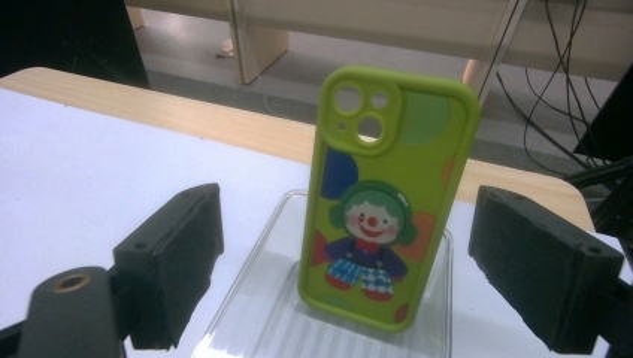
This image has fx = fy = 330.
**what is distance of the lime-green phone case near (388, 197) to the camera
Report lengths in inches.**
6.8 inches

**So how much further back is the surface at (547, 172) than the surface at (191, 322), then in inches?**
44.6 inches

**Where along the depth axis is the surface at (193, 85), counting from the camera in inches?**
69.9 inches

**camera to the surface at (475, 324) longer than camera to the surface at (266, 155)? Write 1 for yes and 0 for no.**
0

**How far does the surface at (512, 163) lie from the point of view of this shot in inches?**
54.5 inches

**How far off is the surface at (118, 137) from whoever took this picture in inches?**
14.2 inches

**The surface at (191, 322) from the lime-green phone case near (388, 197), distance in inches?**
6.1 inches

